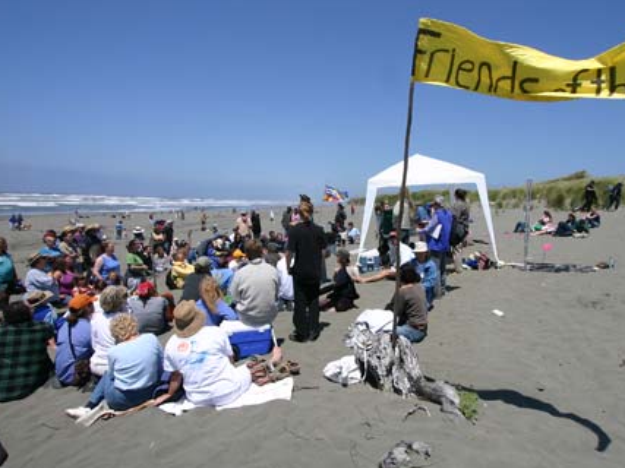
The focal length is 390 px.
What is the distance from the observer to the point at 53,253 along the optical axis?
838 cm

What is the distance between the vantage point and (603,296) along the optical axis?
6.57 meters

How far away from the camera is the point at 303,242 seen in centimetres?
525

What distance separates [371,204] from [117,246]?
14408 millimetres

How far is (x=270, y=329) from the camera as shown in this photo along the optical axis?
5102mm

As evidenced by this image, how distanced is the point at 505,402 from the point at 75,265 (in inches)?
369

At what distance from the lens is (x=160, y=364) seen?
13.3 feet

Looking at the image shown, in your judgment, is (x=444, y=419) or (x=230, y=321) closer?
(x=444, y=419)

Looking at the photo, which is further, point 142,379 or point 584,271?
point 584,271

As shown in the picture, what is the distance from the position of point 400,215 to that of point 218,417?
8.03 feet

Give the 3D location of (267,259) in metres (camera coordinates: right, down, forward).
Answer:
(-0.94, 0.57, 8.62)

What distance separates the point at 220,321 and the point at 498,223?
19.8m

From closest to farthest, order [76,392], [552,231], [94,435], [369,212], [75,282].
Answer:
[94,435] < [76,392] < [75,282] < [369,212] < [552,231]

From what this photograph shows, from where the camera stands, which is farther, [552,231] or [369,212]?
[552,231]

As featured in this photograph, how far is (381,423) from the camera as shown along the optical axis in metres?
3.14

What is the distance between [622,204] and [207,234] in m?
24.7

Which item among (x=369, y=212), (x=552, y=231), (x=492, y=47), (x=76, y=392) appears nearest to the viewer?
(x=492, y=47)

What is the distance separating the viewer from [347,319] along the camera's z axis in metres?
6.46

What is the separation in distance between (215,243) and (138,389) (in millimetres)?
7322

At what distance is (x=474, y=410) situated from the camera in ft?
10.6

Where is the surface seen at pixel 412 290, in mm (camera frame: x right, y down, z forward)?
(1275, 718, 4756)

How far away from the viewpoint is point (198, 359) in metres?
3.75

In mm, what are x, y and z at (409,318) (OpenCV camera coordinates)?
(1256, 1084, 4821)
